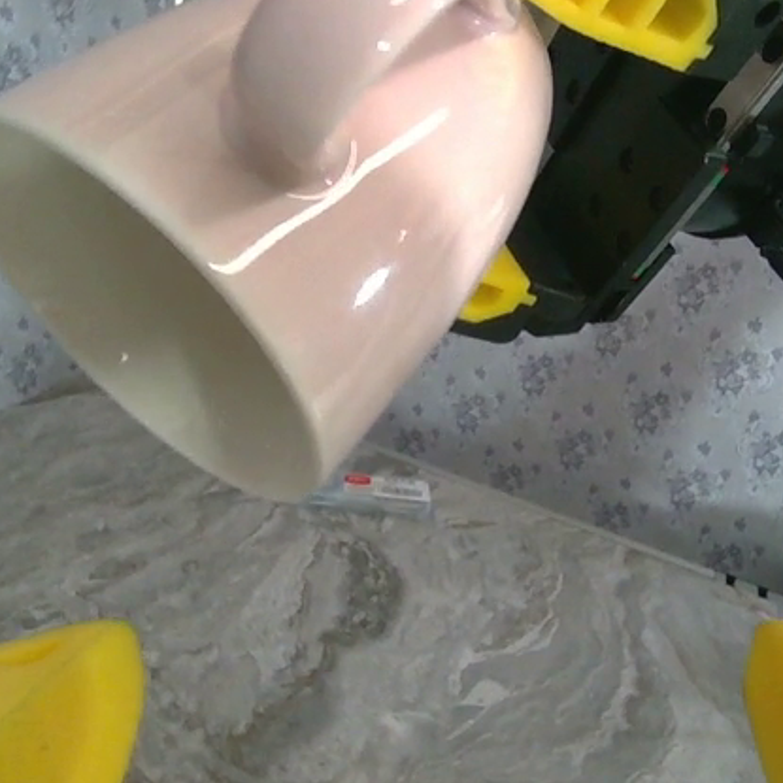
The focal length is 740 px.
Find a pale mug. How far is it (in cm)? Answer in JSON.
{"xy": [248, 204], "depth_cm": 9.8}
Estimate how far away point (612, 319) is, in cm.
22.5
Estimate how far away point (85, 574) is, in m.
0.524
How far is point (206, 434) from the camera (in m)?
0.142
